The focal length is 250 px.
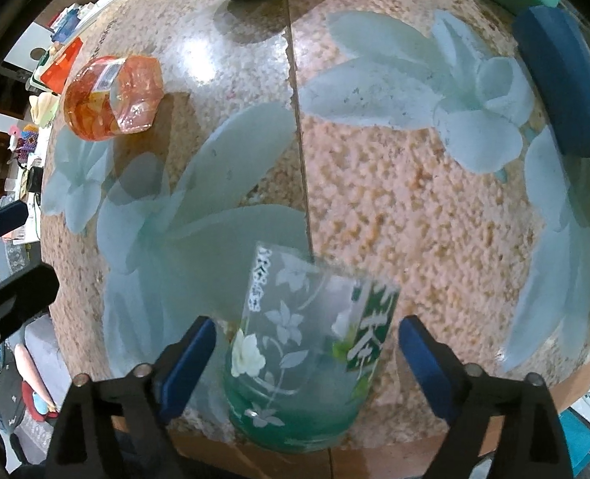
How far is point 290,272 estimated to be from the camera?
2.91 inches

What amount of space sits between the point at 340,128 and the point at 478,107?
97 millimetres

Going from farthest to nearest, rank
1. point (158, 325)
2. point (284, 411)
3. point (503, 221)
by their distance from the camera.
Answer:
1. point (158, 325)
2. point (503, 221)
3. point (284, 411)

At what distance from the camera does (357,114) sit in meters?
0.125

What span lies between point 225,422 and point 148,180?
182 millimetres

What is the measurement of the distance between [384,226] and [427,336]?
61mm

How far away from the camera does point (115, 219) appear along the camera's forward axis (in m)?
0.154

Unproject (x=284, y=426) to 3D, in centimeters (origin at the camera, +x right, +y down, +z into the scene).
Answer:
(-0.5, 6.9, 7.4)

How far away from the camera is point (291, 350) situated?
7.3 cm

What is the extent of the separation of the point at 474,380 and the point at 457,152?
12.0 centimetres

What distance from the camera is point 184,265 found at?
14.4 cm

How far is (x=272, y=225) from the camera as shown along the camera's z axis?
0.134m

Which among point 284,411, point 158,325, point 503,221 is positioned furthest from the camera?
point 158,325

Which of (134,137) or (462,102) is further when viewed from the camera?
(134,137)

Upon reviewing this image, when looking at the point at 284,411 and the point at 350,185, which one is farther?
the point at 350,185

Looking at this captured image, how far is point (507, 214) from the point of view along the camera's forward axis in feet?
0.364

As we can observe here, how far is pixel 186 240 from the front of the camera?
14.3 centimetres

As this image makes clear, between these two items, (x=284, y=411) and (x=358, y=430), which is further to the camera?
(x=358, y=430)

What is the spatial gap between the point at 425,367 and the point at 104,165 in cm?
25.1

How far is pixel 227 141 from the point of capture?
0.138m

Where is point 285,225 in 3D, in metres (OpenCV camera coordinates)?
(-0.005, -0.008, 0.133)

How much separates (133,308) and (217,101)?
0.514 ft

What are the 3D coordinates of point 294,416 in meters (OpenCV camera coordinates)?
(-0.001, 0.063, 0.073)
